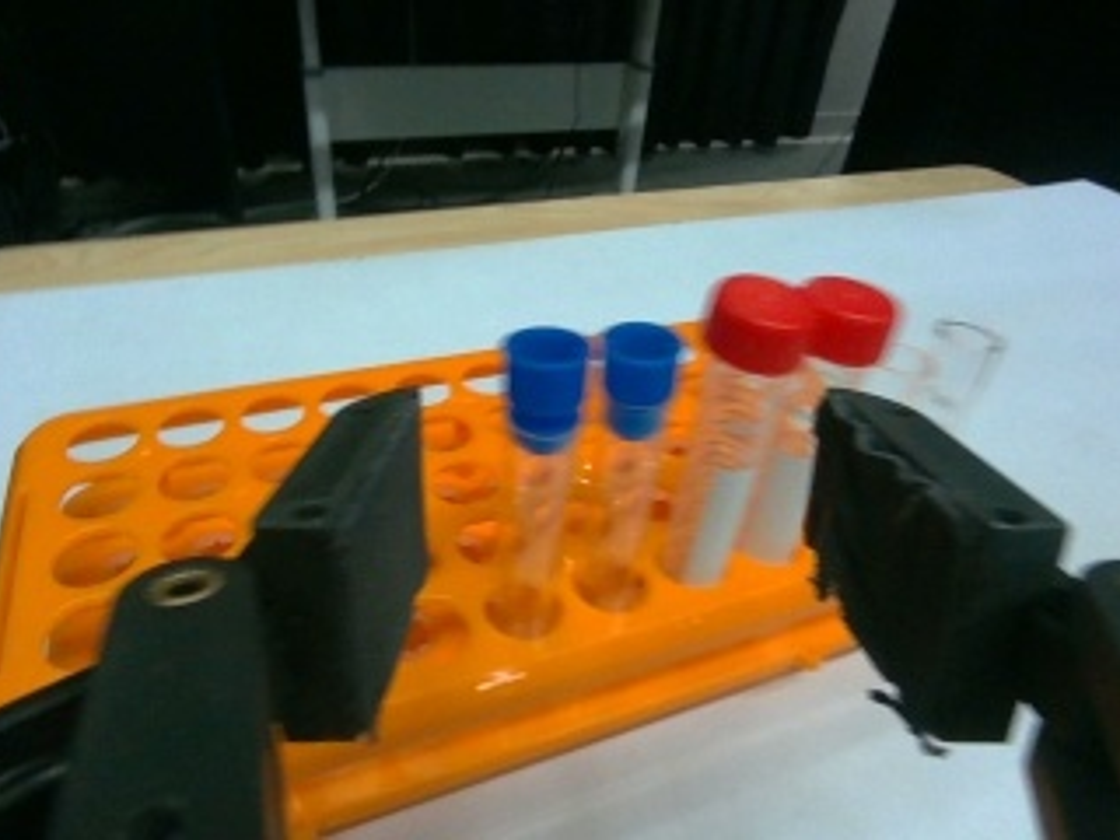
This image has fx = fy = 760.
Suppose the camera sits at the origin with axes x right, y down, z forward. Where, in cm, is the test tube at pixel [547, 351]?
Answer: (0.0, -1.3, 14.2)
